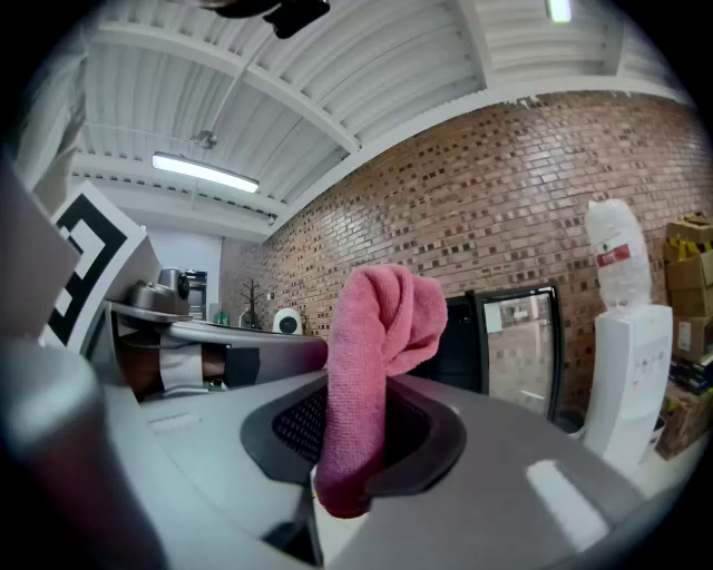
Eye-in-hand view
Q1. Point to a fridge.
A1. (x=489, y=340)

